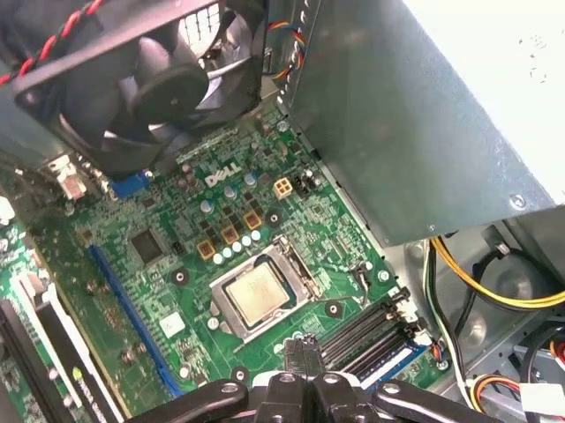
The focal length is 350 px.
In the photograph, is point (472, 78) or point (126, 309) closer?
point (472, 78)

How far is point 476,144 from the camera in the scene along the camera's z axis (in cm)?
13.4

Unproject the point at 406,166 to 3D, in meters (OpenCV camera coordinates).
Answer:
(0.065, -0.026, 0.182)

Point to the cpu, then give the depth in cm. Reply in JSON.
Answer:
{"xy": [258, 293], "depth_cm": 23.3}

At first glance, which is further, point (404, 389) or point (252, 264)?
point (252, 264)

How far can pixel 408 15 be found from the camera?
12.8cm

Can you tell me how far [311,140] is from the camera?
10.68 inches

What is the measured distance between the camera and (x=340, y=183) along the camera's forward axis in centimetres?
26.8

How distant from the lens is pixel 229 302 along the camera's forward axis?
0.23 metres

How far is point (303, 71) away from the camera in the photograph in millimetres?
222

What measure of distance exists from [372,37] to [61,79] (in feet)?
0.40

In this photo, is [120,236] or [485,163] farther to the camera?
[120,236]

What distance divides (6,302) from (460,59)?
276mm

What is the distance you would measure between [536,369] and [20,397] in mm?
340

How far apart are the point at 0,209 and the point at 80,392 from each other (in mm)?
133

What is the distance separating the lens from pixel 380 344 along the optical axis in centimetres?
23.5

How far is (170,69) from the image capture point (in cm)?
13.9

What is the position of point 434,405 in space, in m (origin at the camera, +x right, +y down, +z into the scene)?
(0.038, 0.047, 0.086)
